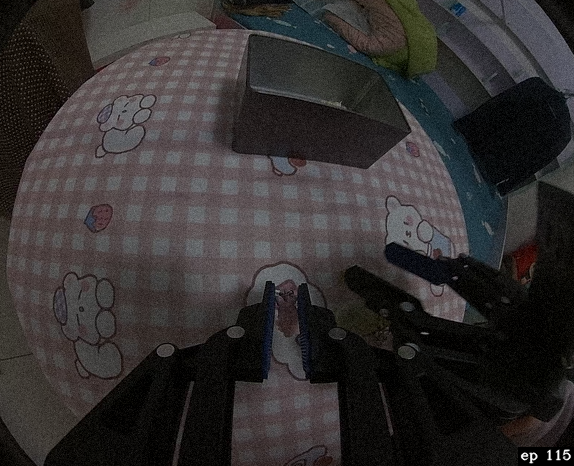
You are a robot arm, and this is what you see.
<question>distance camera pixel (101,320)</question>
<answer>0.107 meters</answer>
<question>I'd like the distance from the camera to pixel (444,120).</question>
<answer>1.017 meters</answer>
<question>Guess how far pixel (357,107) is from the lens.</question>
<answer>0.229 meters</answer>
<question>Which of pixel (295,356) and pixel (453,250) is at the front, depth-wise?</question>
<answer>pixel (295,356)</answer>
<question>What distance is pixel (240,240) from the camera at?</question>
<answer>0.158 meters</answer>
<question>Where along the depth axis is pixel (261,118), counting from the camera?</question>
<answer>0.141 meters</answer>
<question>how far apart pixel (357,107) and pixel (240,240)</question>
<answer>0.204 meters</answer>
